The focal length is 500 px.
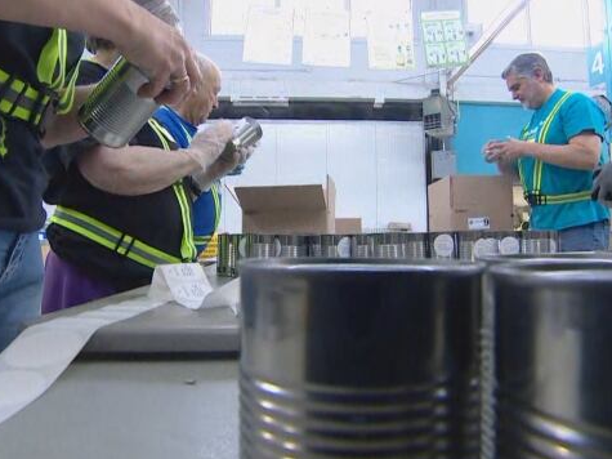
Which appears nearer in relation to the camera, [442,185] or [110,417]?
[110,417]

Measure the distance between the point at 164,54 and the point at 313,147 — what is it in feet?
15.3

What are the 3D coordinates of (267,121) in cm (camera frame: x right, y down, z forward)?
(-39, -113, 528)

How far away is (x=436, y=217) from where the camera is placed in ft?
7.76

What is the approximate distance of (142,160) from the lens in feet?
3.33

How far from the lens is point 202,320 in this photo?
586mm

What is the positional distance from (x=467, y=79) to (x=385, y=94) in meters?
1.01

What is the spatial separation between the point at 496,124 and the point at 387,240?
16.1ft

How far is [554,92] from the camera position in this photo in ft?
6.21

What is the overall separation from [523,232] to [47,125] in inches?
34.0

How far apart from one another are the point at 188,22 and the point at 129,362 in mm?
5527

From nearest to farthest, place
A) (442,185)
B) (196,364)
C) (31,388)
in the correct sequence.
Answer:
(31,388)
(196,364)
(442,185)

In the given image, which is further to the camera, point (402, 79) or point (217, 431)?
point (402, 79)

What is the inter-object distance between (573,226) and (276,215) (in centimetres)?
106

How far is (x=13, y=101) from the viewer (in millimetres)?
612

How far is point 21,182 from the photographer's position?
65 cm

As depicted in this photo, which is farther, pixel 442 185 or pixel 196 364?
pixel 442 185

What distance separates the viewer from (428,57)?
3430 mm

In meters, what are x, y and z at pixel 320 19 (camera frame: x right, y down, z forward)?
(0.10, -1.46, 3.46)

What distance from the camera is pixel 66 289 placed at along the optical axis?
1.11 meters

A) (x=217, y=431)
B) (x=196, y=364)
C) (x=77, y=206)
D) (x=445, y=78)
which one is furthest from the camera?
(x=445, y=78)

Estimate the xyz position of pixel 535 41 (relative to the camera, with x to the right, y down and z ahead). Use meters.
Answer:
(2.67, -2.18, 5.61)

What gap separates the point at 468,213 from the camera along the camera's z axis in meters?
2.07
